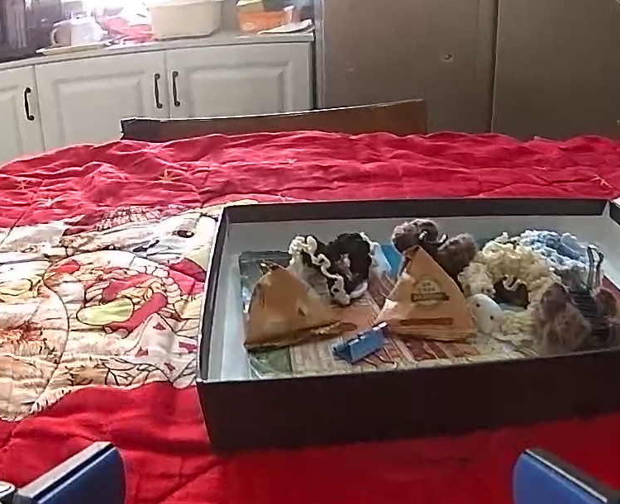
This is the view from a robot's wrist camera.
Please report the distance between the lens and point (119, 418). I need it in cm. 29.7 cm
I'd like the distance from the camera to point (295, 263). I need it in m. 0.381 m
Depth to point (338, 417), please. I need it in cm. 27.4 cm
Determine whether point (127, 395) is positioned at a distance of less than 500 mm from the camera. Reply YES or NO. YES
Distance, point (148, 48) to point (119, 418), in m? 1.730 m
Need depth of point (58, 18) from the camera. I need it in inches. 77.1 in
